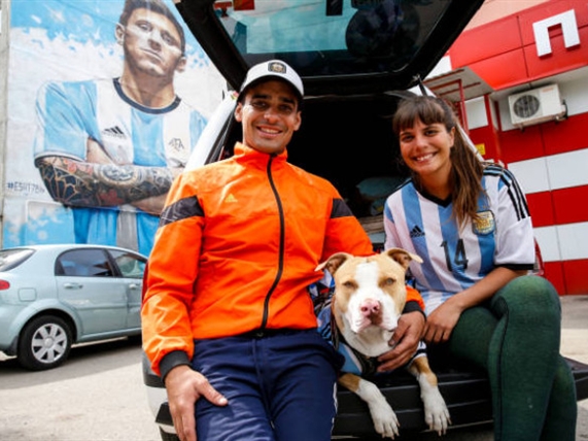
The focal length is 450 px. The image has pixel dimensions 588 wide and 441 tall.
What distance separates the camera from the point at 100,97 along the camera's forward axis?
57.9 feet

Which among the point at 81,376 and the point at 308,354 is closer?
the point at 308,354

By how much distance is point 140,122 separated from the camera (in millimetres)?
19060

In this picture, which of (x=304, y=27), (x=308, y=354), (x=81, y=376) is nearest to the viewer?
(x=308, y=354)

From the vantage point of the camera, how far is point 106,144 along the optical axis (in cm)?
1748

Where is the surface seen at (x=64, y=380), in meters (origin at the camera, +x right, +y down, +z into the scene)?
(-2.44, 1.70, 4.70)

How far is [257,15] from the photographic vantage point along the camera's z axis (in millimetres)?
2461

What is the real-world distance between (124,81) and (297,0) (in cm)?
1843

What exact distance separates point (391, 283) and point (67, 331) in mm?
5130

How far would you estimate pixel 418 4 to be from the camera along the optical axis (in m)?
2.45

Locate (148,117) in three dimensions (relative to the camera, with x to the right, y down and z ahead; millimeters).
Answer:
(-6373, -4494, 19440)

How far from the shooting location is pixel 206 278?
177cm

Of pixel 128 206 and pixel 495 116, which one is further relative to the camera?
pixel 128 206

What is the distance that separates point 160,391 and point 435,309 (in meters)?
1.20

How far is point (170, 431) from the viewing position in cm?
185

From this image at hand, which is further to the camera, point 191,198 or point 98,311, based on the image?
point 98,311

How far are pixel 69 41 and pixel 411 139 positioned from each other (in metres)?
18.8

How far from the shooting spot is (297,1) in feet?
7.94

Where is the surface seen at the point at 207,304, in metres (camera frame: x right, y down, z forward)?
(-0.33, 0.32, 1.71)

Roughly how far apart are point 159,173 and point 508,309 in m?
18.8

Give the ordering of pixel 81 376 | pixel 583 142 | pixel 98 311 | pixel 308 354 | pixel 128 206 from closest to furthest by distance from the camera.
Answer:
pixel 308 354 → pixel 81 376 → pixel 98 311 → pixel 583 142 → pixel 128 206

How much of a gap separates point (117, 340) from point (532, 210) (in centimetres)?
801

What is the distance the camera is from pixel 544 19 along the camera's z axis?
835 centimetres
